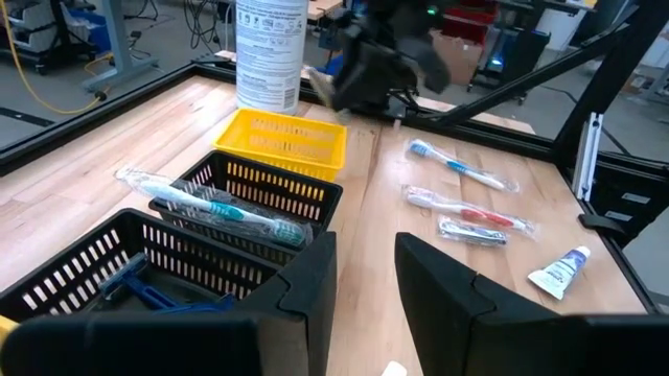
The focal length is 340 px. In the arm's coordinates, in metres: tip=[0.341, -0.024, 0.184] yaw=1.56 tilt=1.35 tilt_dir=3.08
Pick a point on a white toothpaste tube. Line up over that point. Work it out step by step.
White toothpaste tube: pixel (554, 278)
Going straight down, the gripper lands: below the image
Offset right in the image ≈ 0.267 m
Offset up in the image ≈ 0.179 m
Image right, in the arm's axes = (cos(yaw), sin(yaw)) = (cos(1.56), sin(1.56)) = (0.011, 1.000)
Image up, in the arm's axes = (-sin(yaw), cos(yaw)) = (-1.000, 0.011)
Move = offset right × image right + offset up × image up = 0.267 × (0.011, 1.000) + 0.179 × (-1.000, 0.011) = (-0.176, 0.269) m
Target = tip + move = (0.341, -0.024) + (-0.176, 0.269) = (0.165, 0.245) m
Distance to move = √((-0.176)² + 0.269²) = 0.321 m
Lined up before moving (within 0.02 m)? 0.321 ≥ 0.02, so no
